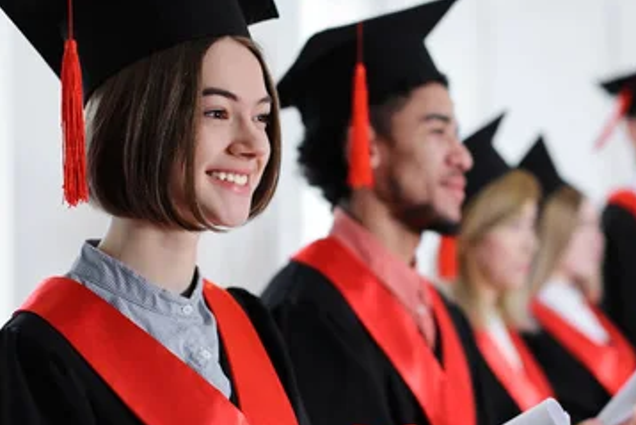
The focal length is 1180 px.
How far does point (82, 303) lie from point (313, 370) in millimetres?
608

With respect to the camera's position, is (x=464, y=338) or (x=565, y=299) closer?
(x=464, y=338)

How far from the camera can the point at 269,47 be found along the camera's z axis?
3.59 m

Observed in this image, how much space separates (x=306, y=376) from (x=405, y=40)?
0.70 metres

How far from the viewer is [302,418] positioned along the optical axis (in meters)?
1.68

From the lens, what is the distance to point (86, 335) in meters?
1.46

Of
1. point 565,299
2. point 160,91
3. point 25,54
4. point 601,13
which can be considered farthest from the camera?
point 601,13

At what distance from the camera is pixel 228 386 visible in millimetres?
1587

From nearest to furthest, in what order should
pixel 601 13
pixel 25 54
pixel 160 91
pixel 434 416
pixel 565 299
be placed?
1. pixel 160 91
2. pixel 434 416
3. pixel 25 54
4. pixel 565 299
5. pixel 601 13

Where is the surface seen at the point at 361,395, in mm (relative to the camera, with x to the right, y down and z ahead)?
(74, 311, 1996)

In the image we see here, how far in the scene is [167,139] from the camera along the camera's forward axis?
4.85 feet

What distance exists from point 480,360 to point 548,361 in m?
0.56

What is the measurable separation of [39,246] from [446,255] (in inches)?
35.7

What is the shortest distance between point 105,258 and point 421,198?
2.70ft

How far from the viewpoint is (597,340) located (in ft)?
10.2

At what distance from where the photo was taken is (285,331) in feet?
6.71

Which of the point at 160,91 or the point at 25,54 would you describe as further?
the point at 25,54

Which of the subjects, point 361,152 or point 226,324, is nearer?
point 226,324

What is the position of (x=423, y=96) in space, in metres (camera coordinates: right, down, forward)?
(0.20, -0.22, 2.25)

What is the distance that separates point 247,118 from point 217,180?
95 mm

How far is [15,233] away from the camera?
2.61m

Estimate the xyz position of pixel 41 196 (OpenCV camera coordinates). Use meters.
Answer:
(-0.61, -0.04, 2.66)

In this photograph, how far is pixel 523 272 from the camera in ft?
9.58
